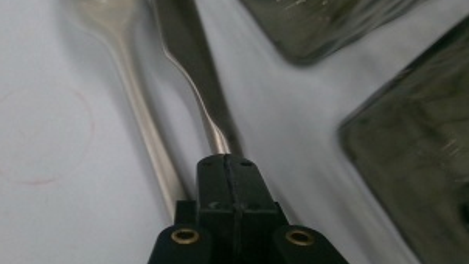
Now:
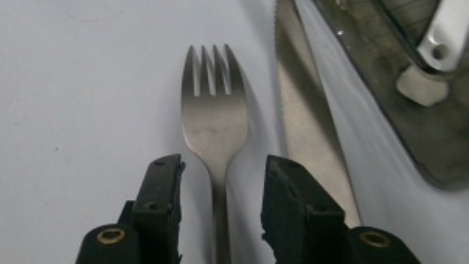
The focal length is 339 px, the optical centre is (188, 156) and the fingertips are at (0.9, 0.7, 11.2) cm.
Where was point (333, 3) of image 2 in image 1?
out of view
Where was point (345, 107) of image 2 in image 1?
[204, 1]
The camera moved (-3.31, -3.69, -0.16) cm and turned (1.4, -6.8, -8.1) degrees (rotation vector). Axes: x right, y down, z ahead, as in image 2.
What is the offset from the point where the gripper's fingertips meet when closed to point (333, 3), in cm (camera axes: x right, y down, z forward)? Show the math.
In image 1: out of view, so can't triangulate
Depth ≈ 14.4 cm
Right of the camera = (x − centre x) × depth ÷ focal length = (333 − 188) × 14.4 ÷ 339 = 6.2 cm
Down from the camera = (y − centre y) × depth ÷ focal length = (3 − 156) × 14.4 ÷ 339 = -6.5 cm
Offset = (right, down, depth) − fingertips = (6.2, -6.5, 14.4) − (0.9, 0.7, 11.2) = (5.3, -7.2, 3.2) cm
Would the fingertips close on that exact spot? no
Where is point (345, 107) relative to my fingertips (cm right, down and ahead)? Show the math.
In image 1: (204, 1)
Lens distortion: small
With the camera's turn undone = (204, 1) rotated by (-1.4, 6.8, 8.1) degrees = (266, 15)
Parallax in y = 15 − 107 = -92 px
Pixels from centre = 15 − 156 = -141 px
Depth = (focal length × move down − pixels from centre × move ahead) ÷ parallax = (339 × (-3.69) − (-141) × (-0.16)) ÷ (-92) = (-1250.91 − 22.56) ÷ (-92) = -1273.47 ÷ (-92) = 13.8 cm
Right of the camera = (x − centre x) × depth ÷ focal length = (345 − 188) × 13.8 ÷ 339 = 6.4 cm
Down from the camera = (y − centre y) × depth ÷ focal length = (107 − 156) × 13.8 ÷ 339 = -2.0 cm
Offset = (right, down, depth) − fingertips = (6.4, -2.0, 13.8) − (0.9, 0.7, 11.2) = (5.5, -2.7, 2.6) cm
Would the fingertips close on that exact spot? no
